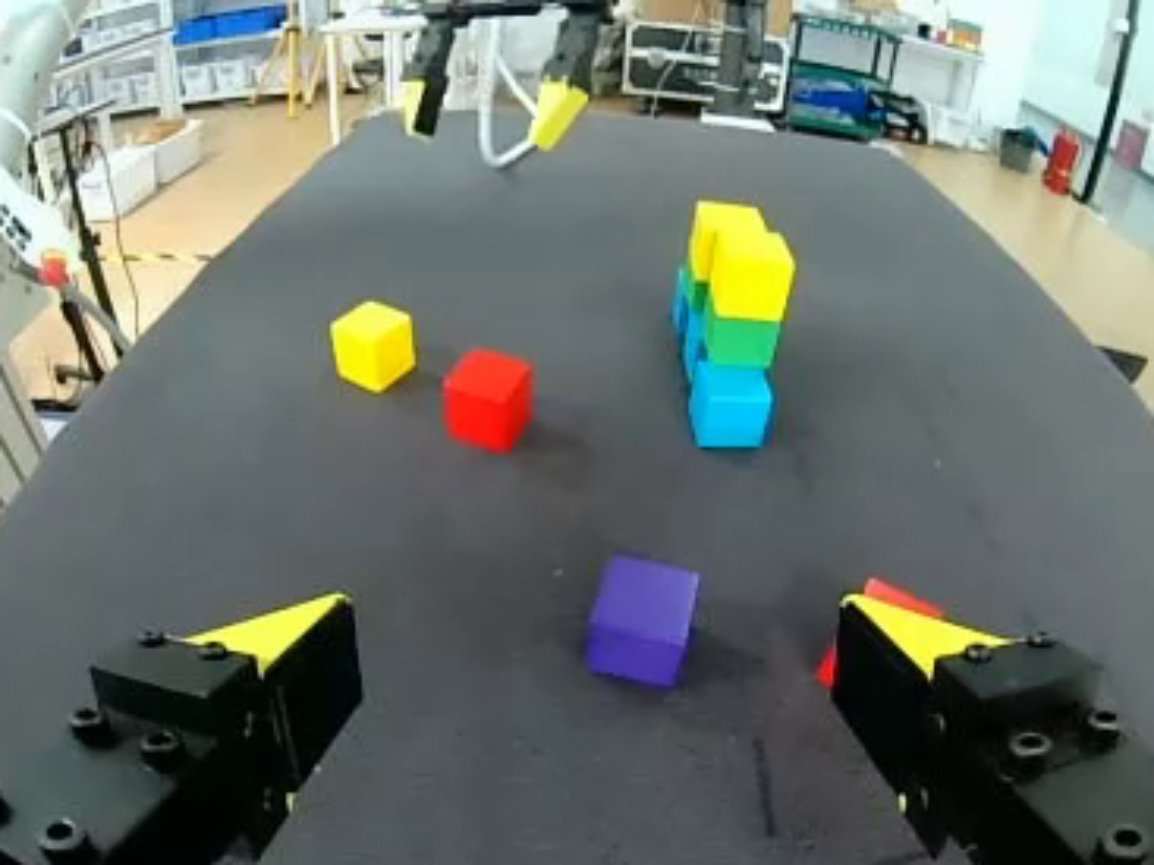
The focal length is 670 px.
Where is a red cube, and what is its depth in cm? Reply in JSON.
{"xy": [485, 397], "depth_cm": 27.5}
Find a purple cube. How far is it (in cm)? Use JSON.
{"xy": [639, 630], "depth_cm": 18.9}
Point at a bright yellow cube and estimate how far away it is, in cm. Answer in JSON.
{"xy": [715, 215], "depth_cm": 30.7}
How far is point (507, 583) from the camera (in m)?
0.23
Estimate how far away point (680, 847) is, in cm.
15.5
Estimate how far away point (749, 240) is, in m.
0.28
